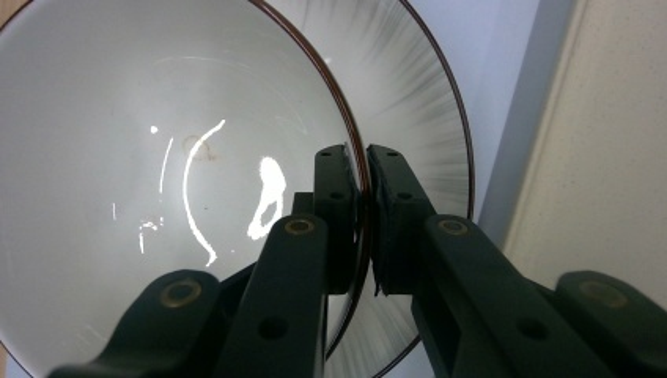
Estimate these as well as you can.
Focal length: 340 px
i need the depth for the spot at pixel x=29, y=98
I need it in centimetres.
~13.1 centimetres
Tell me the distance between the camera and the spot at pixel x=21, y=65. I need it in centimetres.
~12.5 centimetres
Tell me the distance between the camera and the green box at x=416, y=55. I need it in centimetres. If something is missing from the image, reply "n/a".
n/a
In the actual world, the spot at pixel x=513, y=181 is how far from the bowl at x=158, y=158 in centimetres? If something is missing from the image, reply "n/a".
~15.5 centimetres
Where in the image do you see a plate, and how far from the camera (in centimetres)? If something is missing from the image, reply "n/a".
x=425, y=101, 13.9 centimetres
